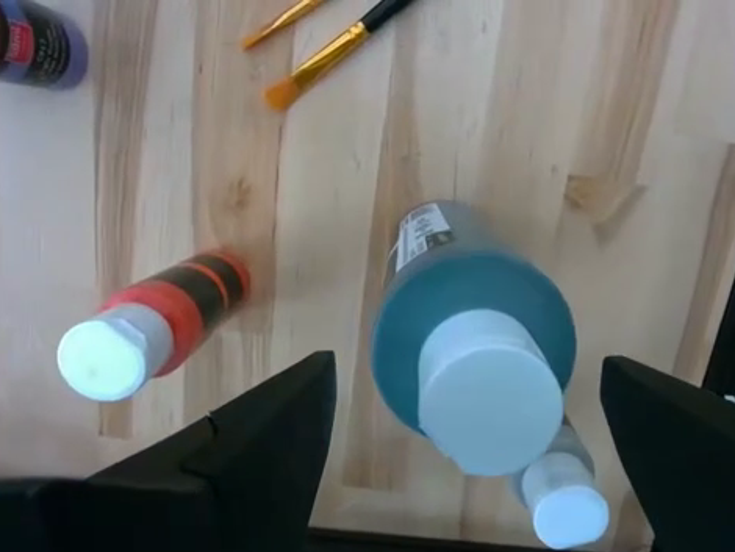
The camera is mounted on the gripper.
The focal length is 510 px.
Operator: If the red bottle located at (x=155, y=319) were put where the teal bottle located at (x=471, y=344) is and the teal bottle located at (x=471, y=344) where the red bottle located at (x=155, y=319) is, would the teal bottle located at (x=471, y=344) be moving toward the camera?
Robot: No
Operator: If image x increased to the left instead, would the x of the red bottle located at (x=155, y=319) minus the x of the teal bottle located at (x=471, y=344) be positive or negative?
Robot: Positive
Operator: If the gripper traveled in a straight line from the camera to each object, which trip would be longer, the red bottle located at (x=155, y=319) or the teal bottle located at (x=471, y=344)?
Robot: The red bottle
